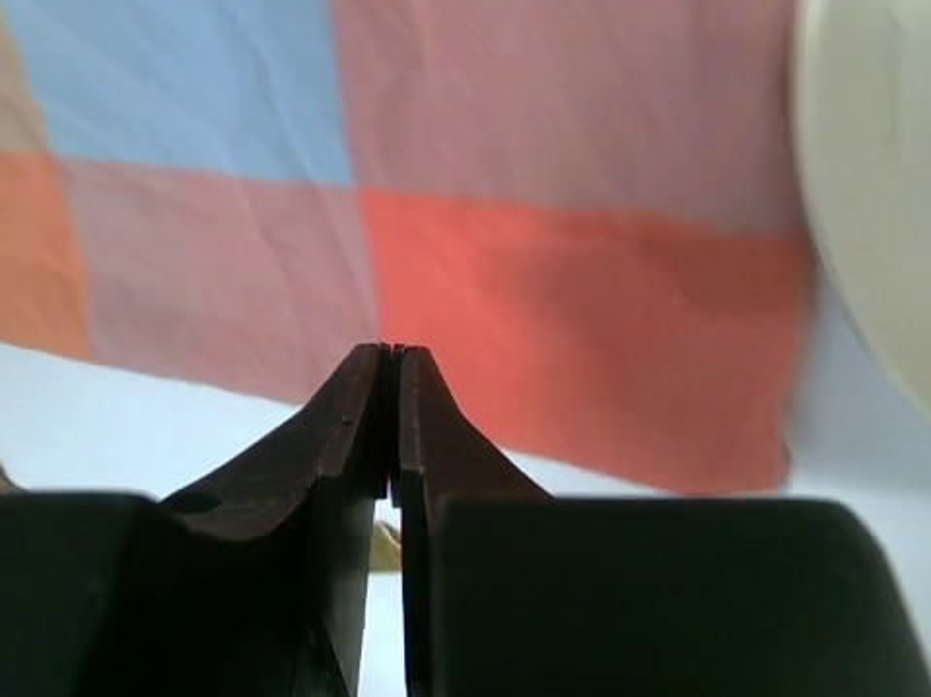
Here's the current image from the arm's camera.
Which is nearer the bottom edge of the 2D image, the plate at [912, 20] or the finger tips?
The finger tips
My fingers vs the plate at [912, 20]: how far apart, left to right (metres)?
Right: 0.092 metres
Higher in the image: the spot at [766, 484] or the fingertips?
The fingertips
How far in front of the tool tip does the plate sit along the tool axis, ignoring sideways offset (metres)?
0.038 metres
